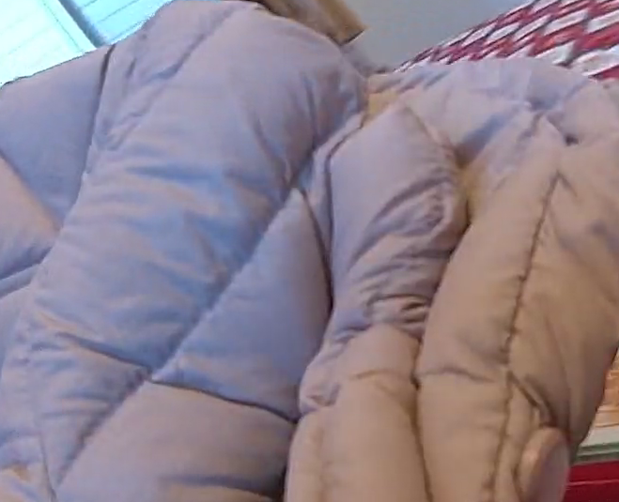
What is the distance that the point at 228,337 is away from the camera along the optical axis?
129mm

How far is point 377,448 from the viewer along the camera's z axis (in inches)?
3.14

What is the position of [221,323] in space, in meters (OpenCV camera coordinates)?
(-0.020, 0.016, 0.129)

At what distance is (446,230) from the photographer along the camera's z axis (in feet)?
0.357

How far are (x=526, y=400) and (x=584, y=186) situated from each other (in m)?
0.045

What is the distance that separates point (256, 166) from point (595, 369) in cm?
8.3

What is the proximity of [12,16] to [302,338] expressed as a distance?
5.981 ft

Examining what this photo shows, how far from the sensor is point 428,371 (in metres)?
0.091

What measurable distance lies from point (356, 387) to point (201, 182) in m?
0.060

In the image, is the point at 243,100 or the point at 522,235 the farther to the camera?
the point at 243,100

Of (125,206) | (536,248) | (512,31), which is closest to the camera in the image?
(536,248)

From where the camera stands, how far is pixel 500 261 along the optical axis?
0.096 metres

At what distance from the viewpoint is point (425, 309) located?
0.102 metres

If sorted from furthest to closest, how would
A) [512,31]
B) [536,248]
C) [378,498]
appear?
[512,31] > [536,248] > [378,498]

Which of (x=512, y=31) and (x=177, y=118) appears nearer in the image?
(x=177, y=118)

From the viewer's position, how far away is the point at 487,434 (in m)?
0.079

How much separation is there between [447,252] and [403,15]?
231.3 cm

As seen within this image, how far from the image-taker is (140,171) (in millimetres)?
131

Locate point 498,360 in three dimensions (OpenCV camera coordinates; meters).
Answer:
(0.030, 0.017, 0.087)

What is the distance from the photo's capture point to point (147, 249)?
0.124 metres

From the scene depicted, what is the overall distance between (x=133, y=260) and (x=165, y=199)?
0.59 inches

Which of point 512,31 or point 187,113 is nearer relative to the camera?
point 187,113

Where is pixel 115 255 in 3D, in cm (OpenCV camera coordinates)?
(-4.4, 0.1, 12.5)
